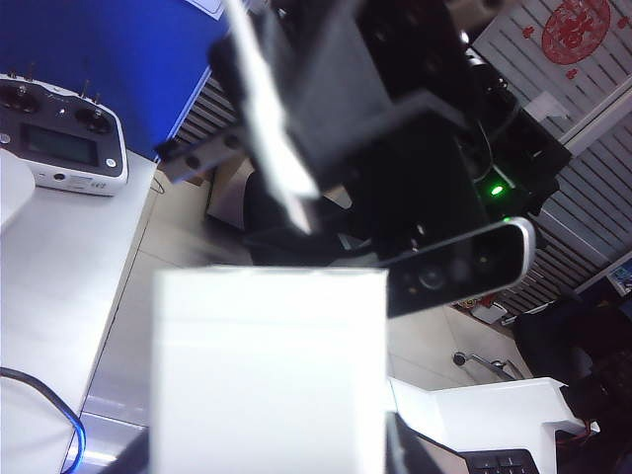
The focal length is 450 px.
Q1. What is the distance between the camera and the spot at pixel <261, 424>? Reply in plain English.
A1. About 8.6 centimetres from the camera.

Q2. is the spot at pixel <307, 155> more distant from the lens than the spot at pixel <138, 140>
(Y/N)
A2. N

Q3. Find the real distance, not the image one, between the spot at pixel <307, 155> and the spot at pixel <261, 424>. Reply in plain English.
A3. Straight line: 5.2 centimetres.

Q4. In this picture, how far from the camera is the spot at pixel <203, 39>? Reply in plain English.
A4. Somewhere near 61.2 centimetres.

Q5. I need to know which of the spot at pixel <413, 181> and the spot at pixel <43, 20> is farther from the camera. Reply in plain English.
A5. The farther one is the spot at pixel <43, 20>.

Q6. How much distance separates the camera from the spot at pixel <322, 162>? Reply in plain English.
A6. Its depth is about 8.8 centimetres.

